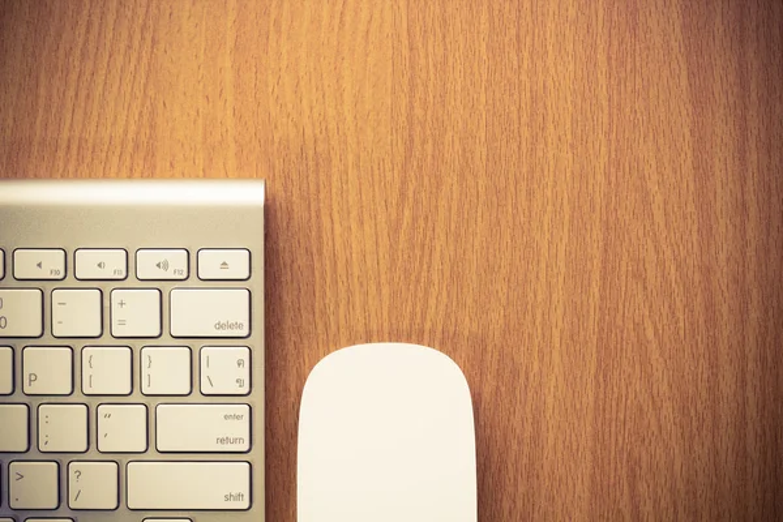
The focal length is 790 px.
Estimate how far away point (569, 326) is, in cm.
27.8
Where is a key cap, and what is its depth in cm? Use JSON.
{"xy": [189, 486], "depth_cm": 26.0}
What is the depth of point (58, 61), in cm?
27.3
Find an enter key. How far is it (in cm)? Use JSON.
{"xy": [204, 428], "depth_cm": 26.0}
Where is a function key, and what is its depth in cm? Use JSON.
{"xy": [101, 264], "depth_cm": 25.9}
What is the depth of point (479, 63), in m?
0.277
